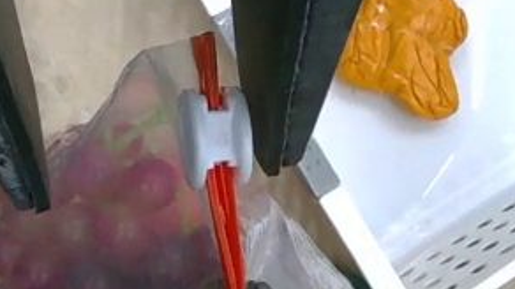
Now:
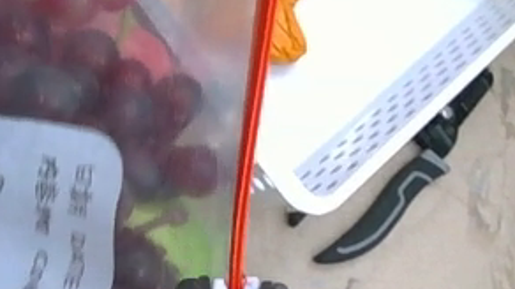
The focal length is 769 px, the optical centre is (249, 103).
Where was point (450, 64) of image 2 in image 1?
out of view
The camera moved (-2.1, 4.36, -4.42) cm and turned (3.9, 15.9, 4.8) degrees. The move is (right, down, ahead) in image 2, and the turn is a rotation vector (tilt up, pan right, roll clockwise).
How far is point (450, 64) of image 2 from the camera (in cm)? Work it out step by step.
Match in image 1: out of view, so can't triangulate
Depth by eye ≈ 42.5 cm
